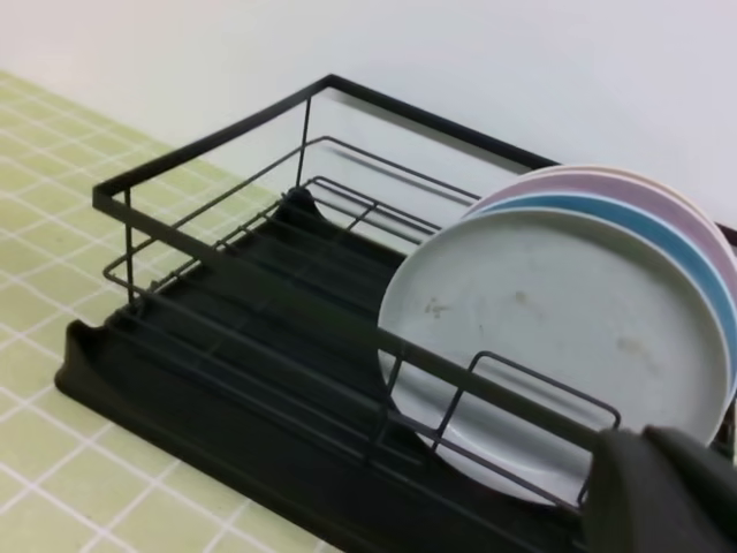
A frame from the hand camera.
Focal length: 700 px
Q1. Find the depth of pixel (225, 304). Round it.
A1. 51 cm.

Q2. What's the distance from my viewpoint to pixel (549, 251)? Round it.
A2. 38 cm.

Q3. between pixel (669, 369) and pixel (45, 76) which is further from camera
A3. Pixel (45, 76).

